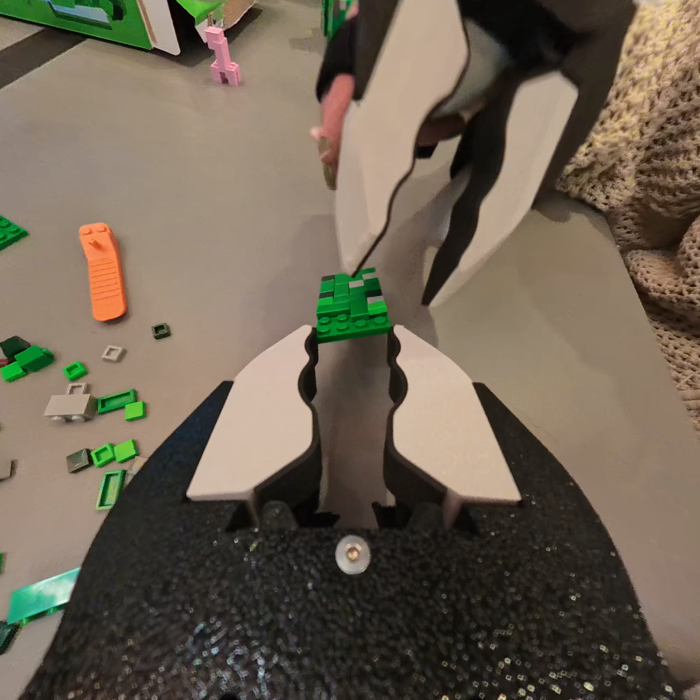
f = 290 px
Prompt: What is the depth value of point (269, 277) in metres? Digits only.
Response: 0.199

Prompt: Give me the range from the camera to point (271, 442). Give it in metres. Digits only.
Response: 0.073

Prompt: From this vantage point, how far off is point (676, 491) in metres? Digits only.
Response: 0.161

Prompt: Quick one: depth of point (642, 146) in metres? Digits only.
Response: 0.246

